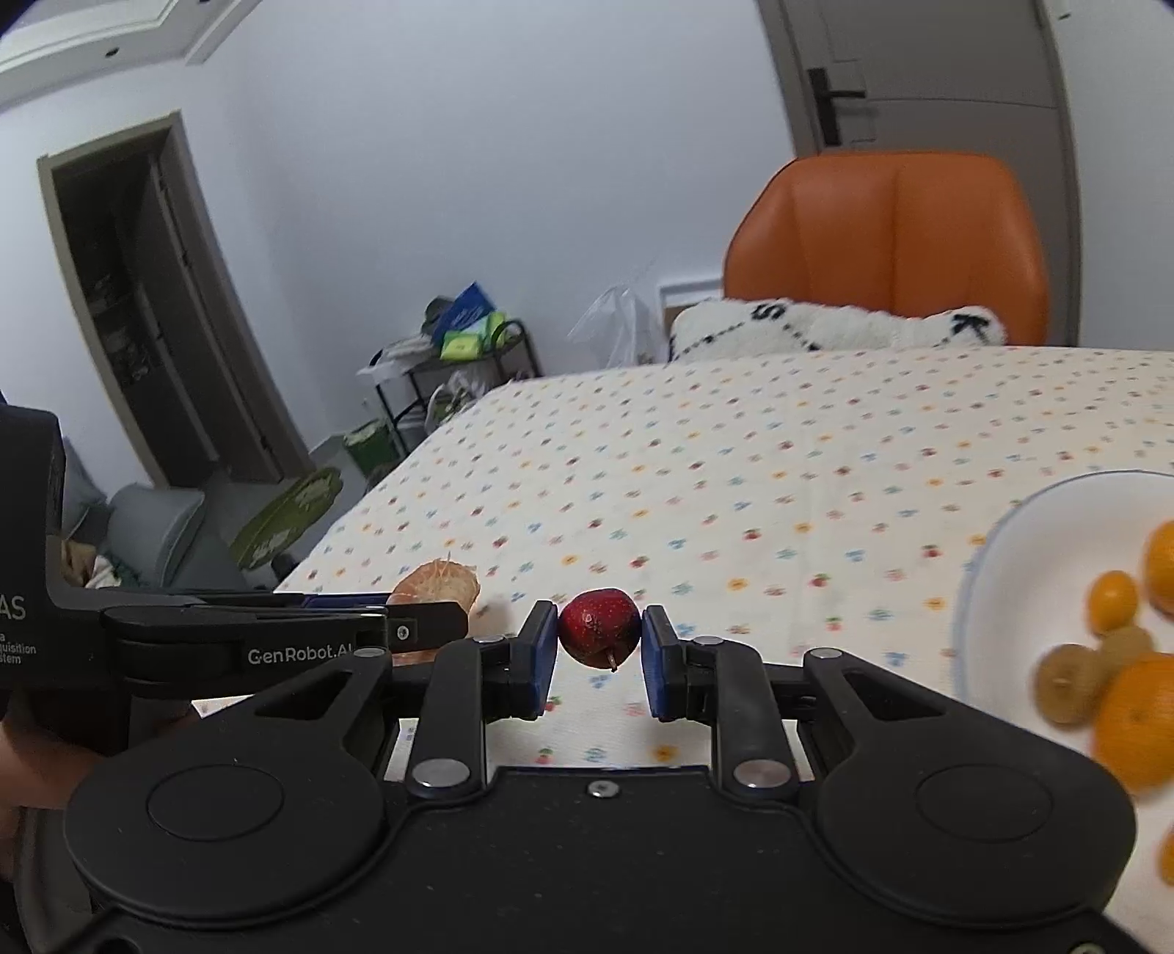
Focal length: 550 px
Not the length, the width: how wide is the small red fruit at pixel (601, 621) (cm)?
approximately 2 centimeters
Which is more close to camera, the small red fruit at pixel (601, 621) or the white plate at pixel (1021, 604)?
the small red fruit
